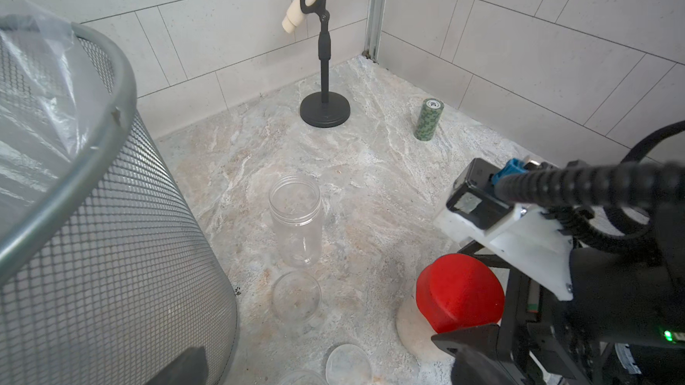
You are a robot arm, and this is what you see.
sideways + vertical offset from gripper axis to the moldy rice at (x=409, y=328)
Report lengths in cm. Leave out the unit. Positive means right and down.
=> (9.1, 15.6)
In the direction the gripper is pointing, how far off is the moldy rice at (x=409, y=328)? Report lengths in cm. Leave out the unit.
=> 14.1
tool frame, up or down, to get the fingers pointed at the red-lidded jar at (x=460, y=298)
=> down
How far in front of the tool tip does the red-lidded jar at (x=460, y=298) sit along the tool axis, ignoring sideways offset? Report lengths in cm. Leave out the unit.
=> 11.3
